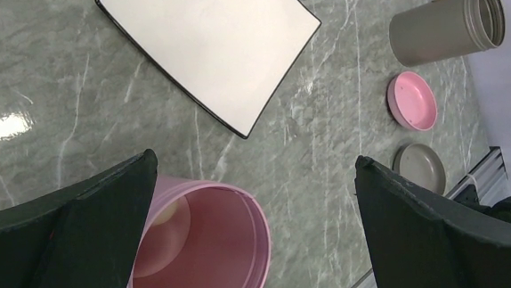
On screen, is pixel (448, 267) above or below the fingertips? below
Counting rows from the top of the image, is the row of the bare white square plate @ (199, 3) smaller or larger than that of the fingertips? smaller
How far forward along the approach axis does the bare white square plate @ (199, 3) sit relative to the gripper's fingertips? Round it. 28 cm
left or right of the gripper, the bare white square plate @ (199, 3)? left
